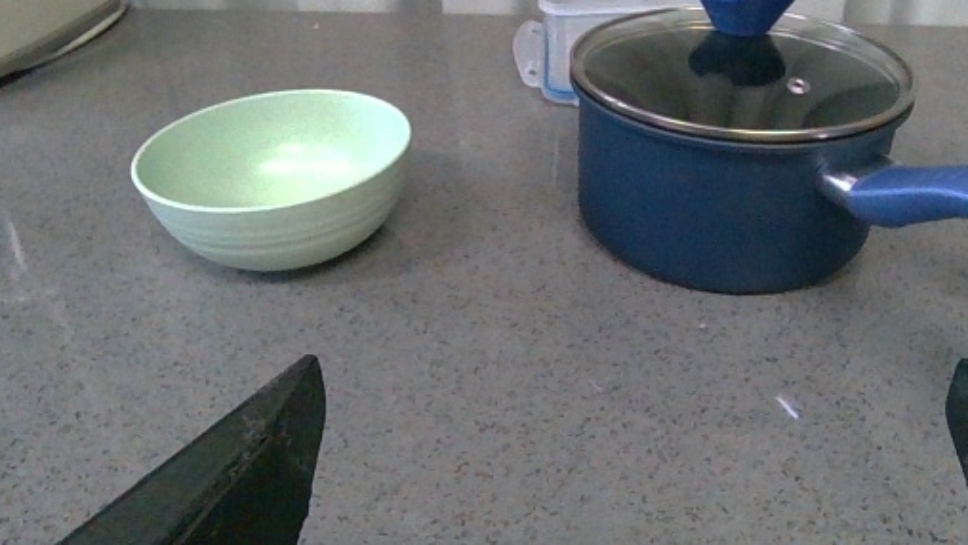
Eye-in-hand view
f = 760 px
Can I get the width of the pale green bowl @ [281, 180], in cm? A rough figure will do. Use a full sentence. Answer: To fit around the pale green bowl @ [281, 180], the fingers should spread 12 centimetres.
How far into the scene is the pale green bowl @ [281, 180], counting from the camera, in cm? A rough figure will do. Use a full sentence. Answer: The pale green bowl @ [281, 180] is at a depth of 43 centimetres.
